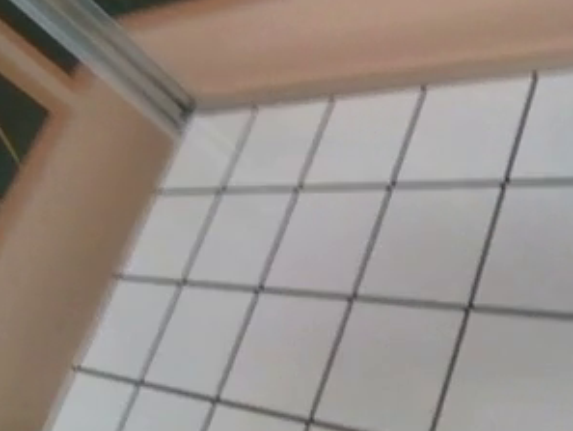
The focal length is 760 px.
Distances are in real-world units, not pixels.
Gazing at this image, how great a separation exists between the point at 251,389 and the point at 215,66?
37.7 centimetres

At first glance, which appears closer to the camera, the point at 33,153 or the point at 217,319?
the point at 217,319

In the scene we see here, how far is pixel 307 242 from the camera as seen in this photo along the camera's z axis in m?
0.64

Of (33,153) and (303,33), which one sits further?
(33,153)

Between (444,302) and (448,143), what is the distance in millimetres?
141

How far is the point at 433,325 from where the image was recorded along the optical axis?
0.52m

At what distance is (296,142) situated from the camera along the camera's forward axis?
72.6 centimetres

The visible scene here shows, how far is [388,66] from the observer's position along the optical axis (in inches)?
27.44

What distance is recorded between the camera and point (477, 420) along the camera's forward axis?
465 mm

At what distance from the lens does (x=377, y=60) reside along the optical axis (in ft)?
2.31

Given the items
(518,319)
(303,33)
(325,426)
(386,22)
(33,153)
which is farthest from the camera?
(33,153)

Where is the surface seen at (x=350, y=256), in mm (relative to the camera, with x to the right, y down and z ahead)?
(51, 33, 605)

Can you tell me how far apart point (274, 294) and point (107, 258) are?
25.9 centimetres

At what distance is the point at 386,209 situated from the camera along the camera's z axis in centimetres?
60.8

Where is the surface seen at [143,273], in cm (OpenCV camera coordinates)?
(-14.1, 5.8, 76.1)

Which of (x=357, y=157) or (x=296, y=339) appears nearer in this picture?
(x=296, y=339)

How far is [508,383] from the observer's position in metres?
0.47

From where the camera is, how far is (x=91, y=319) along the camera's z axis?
773 millimetres

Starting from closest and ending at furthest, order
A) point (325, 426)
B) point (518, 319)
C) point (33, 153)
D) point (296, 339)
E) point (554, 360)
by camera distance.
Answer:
point (554, 360) → point (518, 319) → point (325, 426) → point (296, 339) → point (33, 153)

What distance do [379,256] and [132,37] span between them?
0.41 meters

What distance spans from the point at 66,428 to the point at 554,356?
0.46 metres

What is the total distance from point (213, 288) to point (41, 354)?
0.23 metres

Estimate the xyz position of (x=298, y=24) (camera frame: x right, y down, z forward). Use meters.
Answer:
(0.011, -0.171, 0.711)
